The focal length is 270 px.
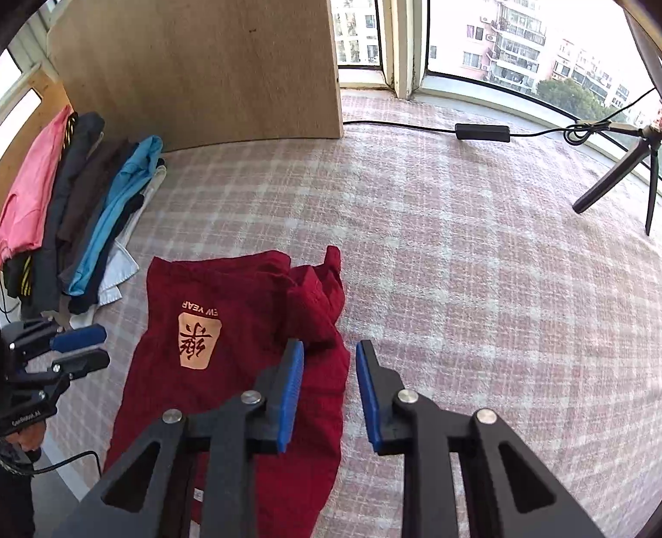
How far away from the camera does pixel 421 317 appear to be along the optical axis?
0.19 meters

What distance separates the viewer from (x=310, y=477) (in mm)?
145

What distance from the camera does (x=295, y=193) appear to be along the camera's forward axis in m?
0.25

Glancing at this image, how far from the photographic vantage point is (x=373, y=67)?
0.31 metres

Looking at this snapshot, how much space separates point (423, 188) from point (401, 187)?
22mm

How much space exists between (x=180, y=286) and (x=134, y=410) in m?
0.14

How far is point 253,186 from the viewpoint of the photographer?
266mm

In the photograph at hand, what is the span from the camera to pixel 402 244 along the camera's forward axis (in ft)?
0.70

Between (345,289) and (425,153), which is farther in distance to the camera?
(425,153)

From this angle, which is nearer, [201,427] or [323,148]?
[201,427]

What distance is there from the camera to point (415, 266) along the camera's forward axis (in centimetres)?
20.6

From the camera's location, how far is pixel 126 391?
184mm

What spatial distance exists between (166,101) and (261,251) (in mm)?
271

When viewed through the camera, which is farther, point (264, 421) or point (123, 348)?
point (123, 348)

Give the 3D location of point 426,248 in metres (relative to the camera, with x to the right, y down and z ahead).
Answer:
(0.079, -0.018, 0.211)

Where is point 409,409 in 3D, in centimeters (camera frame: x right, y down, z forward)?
(2.4, 4.2, 6.9)

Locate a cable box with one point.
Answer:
(483, 132)

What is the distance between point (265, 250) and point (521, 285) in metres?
0.23
